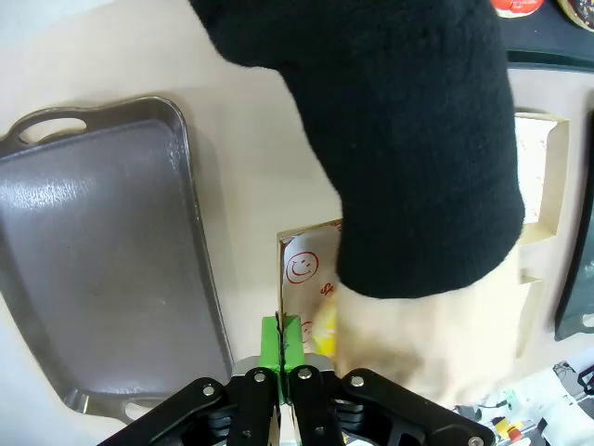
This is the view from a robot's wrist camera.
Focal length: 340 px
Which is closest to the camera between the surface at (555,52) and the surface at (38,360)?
surface at (555,52)
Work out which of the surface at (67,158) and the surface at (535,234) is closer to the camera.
surface at (67,158)
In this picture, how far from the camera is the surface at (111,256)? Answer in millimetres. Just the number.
316
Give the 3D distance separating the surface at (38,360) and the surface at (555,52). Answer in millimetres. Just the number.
778
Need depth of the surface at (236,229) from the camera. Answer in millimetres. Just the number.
322
